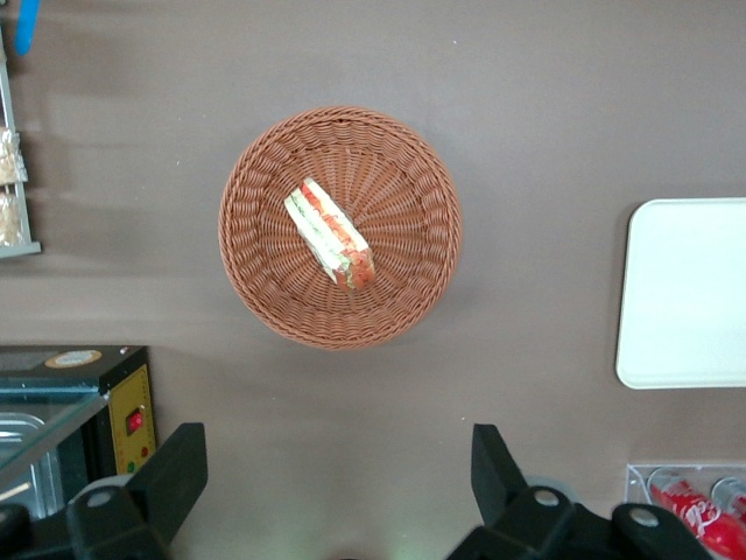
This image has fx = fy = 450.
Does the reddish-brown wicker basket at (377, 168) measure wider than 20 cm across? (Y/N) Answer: Y
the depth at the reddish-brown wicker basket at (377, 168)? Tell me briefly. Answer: In camera coordinates, the reddish-brown wicker basket at (377, 168) has a depth of 572 mm.
